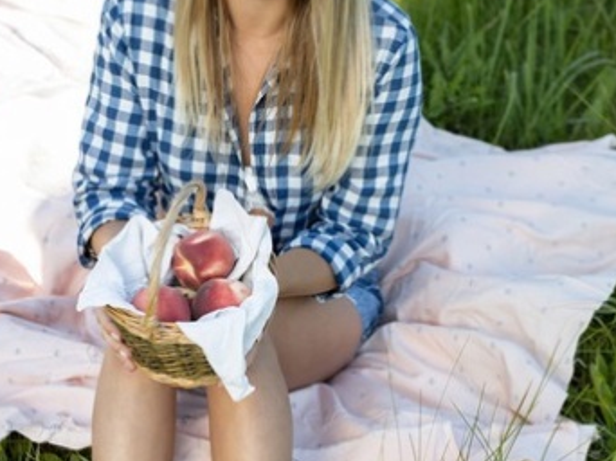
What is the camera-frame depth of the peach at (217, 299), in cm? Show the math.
Opposite edges: (191, 307), (249, 290)
True size across the view ≈ 8.9 cm
Size in pixels = √((249 − 191)² + (307 − 290)²) = 60 px
Focal length ≈ 1520 px
Depth = focal length × true size ÷ size in pixels = 1520 × 8.9 ÷ 60 = 225.5 cm
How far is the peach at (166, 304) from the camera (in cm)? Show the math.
Opposite edges: (132, 304), (190, 304)
True size across the view ≈ 8.4 cm
Size in pixels = 190 − 132 = 58 px
Depth = focal length × true size ÷ size in pixels = 1520 × 8.4 ÷ 58 = 220.1 cm
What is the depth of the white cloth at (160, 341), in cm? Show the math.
Opposite edges: (220, 190), (170, 386)
True size across the view ≈ 30.3 cm
Size in pixels = √((220 − 170)² + (386 − 190)²) = 202 px
Depth = focal length × true size ÷ size in pixels = 1520 × 30.3 ÷ 202 = 228.0 cm
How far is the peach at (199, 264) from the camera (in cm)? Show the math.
Opposite edges: (171, 260), (236, 260)
True size across the view ≈ 9.9 cm
Size in pixels = 236 − 171 = 65 px
Depth = focal length × true size ÷ size in pixels = 1520 × 9.9 ÷ 65 = 231.5 cm
